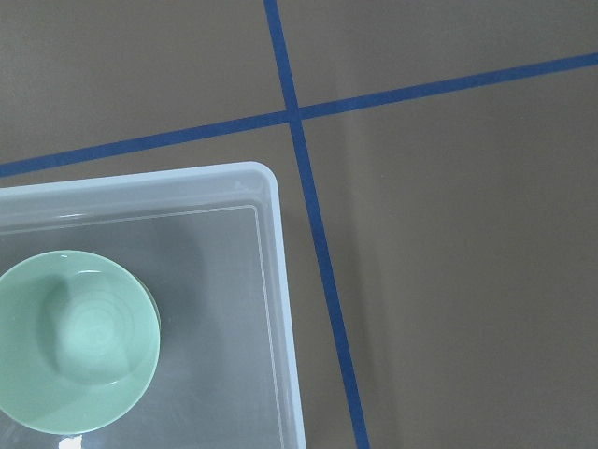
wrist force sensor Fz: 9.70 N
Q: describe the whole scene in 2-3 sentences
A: The camera looks down on a brownish-grey surface with two blue lines that cross near the top middle. A light grey tray with a raised rim comes in from the lower left, holding a pale green round bowl that looks empty. The right side of the surface is clear.
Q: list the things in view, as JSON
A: ["pale green bowl", "light grey tray", "blue lines", "brownish-grey surface"]
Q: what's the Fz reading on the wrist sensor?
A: The wrist sensor's Fz reads 9.70 N.
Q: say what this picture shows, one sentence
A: A pale green round bowl sits inside a light grey tray on a brownish-grey surface marked with crossing blue lines.
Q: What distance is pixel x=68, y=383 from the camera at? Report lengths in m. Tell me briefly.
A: The distance between the lens and pixel x=68, y=383 is 0.317 m.
